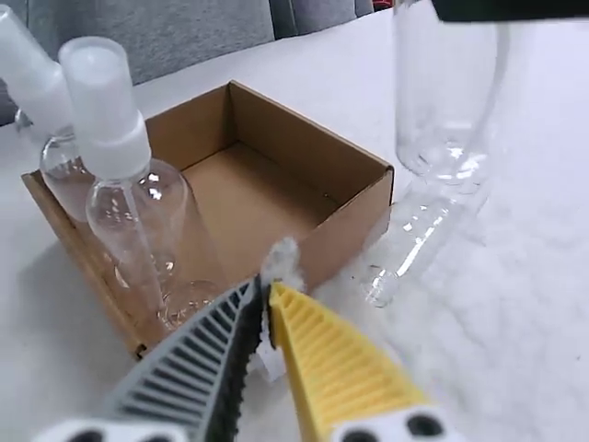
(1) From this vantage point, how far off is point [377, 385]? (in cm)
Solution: 9.0 centimetres
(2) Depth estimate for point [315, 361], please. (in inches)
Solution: 3.9 inches
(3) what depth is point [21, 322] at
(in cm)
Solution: 26.6 centimetres
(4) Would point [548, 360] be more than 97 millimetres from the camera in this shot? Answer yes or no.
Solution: Yes
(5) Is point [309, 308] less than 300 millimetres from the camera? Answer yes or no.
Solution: Yes
